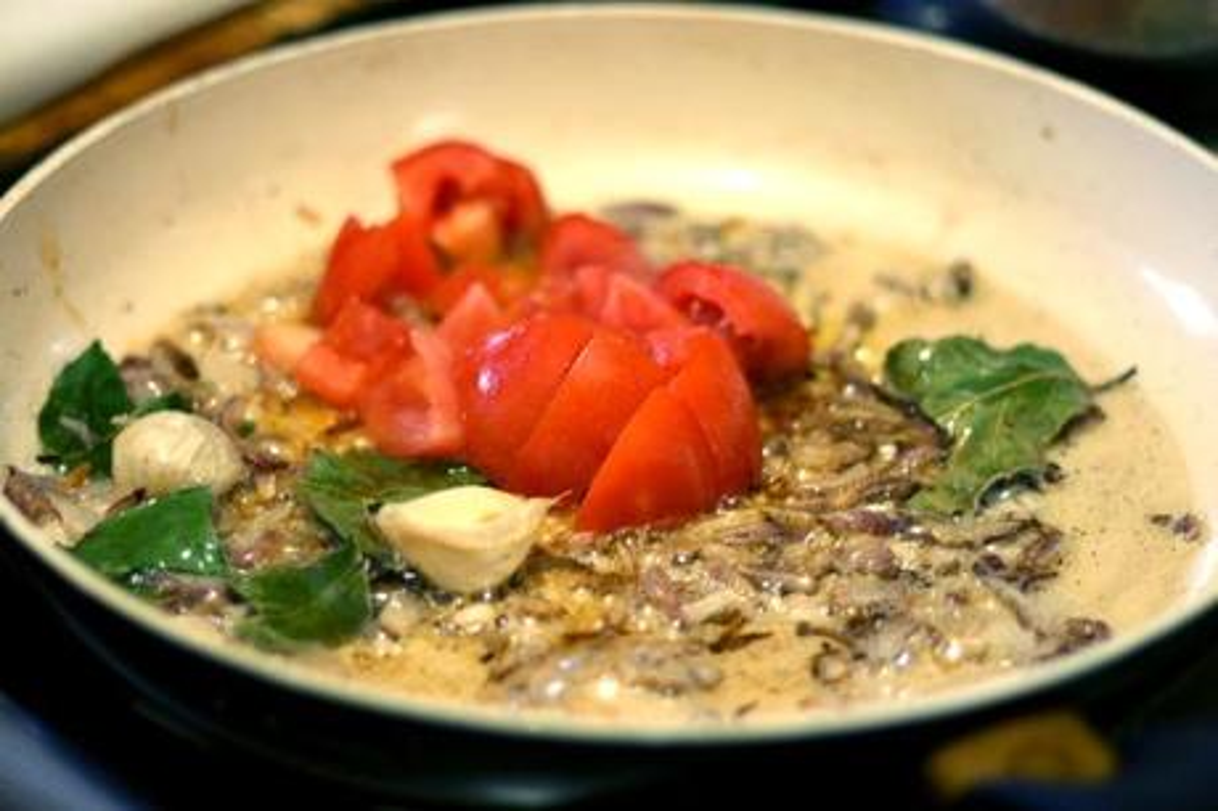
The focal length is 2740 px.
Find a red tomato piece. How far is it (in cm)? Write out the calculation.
Position in the image: (515, 385)
Edge pixels: (469, 459), (560, 314)
Size in the image = sqrt((560 - 469)^2 + (459 - 314)^2) = 171 px
Actual size ≈ 3.2 cm
Distance = focal length * actual size / size in the image = 2740 * 3.2 / 171 = 51.3 cm
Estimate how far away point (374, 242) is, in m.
0.555
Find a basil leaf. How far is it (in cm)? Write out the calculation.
Position in the image: (986, 409)
Edge pixels: (898, 393), (1089, 406)
Size in the image = sqrt((1089 - 898)^2 + (406 - 393)^2) = 191 px
Actual size ≈ 3.7 cm
Distance = focal length * actual size / size in the image = 2740 * 3.7 / 191 = 53.1 cm
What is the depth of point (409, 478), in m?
0.508
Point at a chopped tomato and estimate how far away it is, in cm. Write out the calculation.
Position in the image: (586, 414)
Edge pixels: (530, 494), (639, 340)
Size in the image = sqrt((639 - 530)^2 + (494 - 340)^2) = 189 px
Actual size ≈ 3.4 cm
Distance = focal length * actual size / size in the image = 2740 * 3.4 / 189 = 49.3 cm
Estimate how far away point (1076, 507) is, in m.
0.508
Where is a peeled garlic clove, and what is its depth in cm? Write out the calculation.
Position in the image: (464, 534)
Edge pixels: (385, 536), (536, 534)
Size in the image = sqrt((536 - 385)^2 + (536 - 534)^2) = 151 px
Actual size ≈ 2.6 cm
Distance = focal length * actual size / size in the image = 2740 * 2.6 / 151 = 47.2 cm
